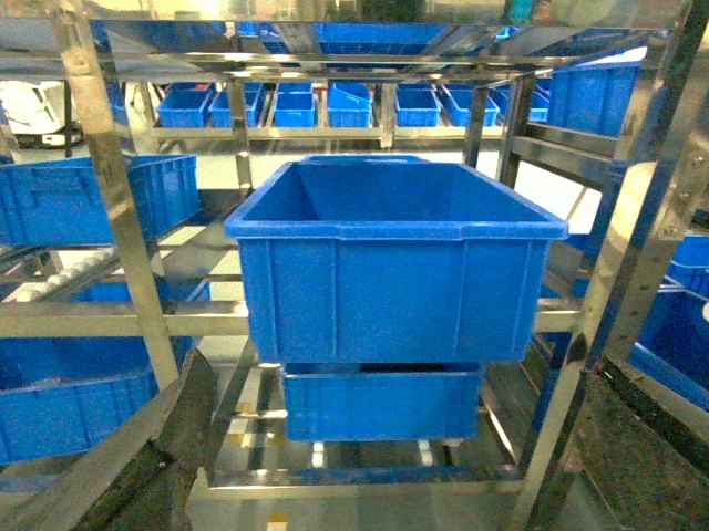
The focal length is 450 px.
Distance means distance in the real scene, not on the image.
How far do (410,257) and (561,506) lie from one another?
88.8cm

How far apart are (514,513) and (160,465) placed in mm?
1061

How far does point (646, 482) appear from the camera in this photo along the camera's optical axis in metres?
0.081

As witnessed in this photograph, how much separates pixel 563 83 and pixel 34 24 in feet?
3.883

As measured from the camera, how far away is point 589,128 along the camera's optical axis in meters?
1.107

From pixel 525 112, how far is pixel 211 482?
3.703 ft

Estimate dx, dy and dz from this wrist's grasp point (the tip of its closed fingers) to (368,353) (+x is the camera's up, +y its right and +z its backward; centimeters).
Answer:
(-6.5, -0.4, -41.0)

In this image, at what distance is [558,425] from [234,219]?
69.0cm

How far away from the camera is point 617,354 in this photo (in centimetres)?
77.0

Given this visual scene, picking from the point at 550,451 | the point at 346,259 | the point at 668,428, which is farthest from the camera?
the point at 550,451

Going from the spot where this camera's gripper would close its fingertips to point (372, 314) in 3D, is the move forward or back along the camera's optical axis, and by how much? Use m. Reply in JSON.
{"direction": "forward", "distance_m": 0.387}

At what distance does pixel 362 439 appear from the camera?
0.959 metres

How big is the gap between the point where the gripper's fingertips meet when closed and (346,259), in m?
0.359

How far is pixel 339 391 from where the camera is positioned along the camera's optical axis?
0.912 meters

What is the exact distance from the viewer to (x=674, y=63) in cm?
51.8

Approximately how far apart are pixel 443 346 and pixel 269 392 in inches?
41.21

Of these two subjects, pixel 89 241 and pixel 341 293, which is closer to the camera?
pixel 341 293

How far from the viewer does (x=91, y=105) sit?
49.3 cm

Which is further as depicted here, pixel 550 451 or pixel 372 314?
pixel 550 451

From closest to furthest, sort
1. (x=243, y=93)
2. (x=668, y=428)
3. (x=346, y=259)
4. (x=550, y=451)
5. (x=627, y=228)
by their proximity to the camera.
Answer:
(x=668, y=428) → (x=346, y=259) → (x=627, y=228) → (x=550, y=451) → (x=243, y=93)

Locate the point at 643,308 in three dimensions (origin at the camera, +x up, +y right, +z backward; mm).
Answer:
(-52, 450, -720)

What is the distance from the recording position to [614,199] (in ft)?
1.988

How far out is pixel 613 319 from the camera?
72.7 cm

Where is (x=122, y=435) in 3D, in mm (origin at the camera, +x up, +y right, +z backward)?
(-27, -40, -74)

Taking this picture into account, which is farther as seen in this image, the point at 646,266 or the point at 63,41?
the point at 646,266

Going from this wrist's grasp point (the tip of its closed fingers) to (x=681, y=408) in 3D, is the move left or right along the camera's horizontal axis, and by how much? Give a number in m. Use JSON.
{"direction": "right", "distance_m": 0.059}

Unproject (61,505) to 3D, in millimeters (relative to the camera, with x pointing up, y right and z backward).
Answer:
(-32, -42, -62)
